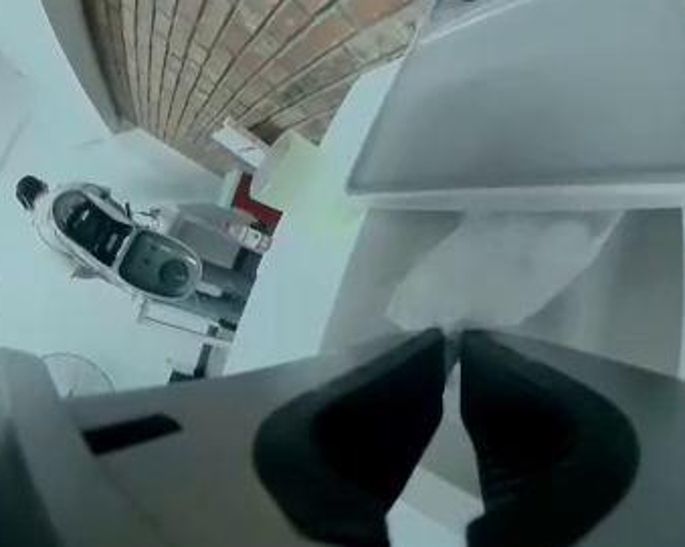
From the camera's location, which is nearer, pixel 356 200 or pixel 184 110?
pixel 356 200

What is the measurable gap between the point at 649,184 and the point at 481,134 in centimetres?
7.8

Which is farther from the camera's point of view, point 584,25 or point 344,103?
point 344,103

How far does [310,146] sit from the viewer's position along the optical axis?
0.292 m

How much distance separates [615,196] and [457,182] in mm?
64

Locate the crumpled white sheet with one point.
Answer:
(496, 255)

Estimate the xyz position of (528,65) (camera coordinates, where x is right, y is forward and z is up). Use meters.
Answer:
(0.083, 0.102, 0.097)

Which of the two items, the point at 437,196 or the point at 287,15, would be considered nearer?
the point at 437,196

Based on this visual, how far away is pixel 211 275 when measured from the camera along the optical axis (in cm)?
202.3

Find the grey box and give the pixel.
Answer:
(641,287)

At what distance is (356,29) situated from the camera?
1.222ft

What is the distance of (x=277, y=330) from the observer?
15.62 inches

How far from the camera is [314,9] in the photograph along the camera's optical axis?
0.367 meters

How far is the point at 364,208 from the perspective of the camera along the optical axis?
0.182 metres

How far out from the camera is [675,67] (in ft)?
0.152

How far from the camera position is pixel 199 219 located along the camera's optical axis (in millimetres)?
2210

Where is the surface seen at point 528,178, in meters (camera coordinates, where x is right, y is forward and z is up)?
(0.064, 0.089, 0.031)

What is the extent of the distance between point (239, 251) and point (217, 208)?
0.354 metres

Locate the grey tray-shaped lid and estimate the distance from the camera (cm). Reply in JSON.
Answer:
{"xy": [536, 105], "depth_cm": 9.5}

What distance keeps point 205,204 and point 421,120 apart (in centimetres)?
249.2
